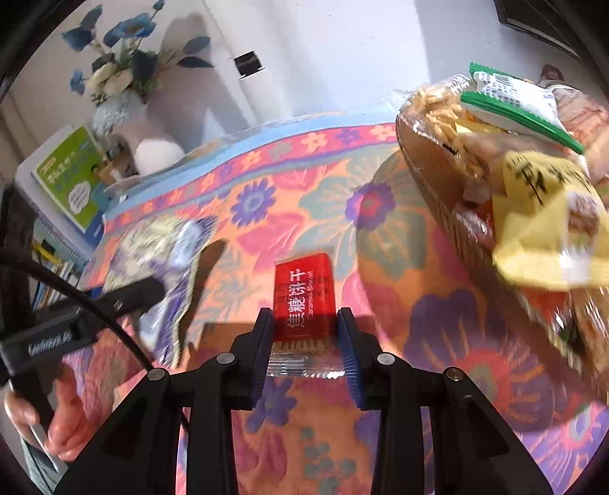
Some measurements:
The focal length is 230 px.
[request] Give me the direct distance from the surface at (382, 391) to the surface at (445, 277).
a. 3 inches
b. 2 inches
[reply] a
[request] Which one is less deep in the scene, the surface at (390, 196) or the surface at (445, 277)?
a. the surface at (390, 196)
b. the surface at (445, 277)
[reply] b
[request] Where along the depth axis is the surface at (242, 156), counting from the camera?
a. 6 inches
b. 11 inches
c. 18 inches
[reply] b
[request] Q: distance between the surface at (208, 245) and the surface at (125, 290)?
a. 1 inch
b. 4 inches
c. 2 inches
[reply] b
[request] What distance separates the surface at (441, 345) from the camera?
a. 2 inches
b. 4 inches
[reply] b
